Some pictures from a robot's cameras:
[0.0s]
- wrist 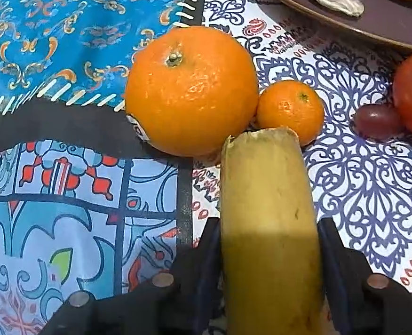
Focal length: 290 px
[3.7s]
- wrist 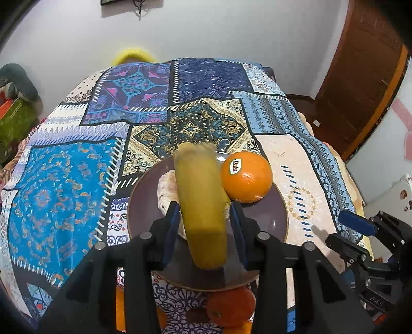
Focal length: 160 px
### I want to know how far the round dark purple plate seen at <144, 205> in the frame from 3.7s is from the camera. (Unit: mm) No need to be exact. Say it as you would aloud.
One hundred seventy-two millimetres

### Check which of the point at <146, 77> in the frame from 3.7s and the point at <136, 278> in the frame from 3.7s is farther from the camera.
The point at <146, 77> in the frame from 3.7s

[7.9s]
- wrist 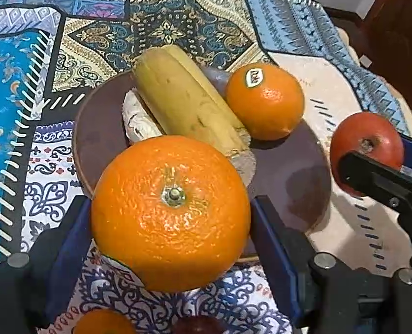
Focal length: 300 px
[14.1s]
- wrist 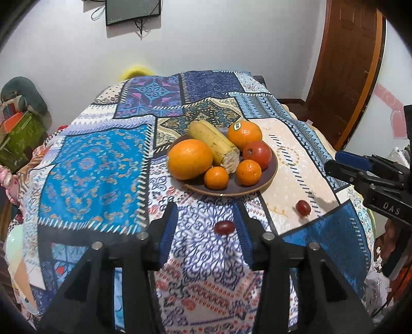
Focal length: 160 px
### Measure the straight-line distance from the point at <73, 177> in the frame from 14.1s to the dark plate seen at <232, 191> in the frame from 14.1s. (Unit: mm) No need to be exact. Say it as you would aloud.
Two hundred sixty-seven millimetres

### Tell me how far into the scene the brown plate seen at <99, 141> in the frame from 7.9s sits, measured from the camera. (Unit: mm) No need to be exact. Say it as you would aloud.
One hundred ninety-one millimetres

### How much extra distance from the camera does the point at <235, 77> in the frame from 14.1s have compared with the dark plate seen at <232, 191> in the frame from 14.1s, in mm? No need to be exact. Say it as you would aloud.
Three hundred fifteen millimetres

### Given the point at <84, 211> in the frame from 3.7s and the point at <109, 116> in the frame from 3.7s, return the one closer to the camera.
The point at <84, 211> in the frame from 3.7s

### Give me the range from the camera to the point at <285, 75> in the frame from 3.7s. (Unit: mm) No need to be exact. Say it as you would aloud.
One thousand three hundred seventeen millimetres

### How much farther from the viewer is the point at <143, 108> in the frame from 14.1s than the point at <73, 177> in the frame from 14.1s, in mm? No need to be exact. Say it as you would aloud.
One hundred eighty-two millimetres

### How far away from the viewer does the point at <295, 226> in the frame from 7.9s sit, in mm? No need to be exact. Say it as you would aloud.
One hundred eighty-nine millimetres

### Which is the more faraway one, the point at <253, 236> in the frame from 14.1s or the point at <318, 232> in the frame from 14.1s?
The point at <318, 232> in the frame from 14.1s

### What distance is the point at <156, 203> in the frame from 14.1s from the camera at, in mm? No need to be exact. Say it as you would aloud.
Two hundred seventeen millimetres

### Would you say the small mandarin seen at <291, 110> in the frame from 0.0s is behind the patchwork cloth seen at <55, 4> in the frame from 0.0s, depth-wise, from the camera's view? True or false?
False

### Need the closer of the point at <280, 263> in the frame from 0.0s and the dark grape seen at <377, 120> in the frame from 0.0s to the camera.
The point at <280, 263> in the frame from 0.0s

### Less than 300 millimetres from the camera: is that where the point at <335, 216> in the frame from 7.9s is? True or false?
True

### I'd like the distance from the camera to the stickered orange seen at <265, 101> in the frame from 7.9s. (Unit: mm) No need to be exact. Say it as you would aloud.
Two hundred thirteen millimetres

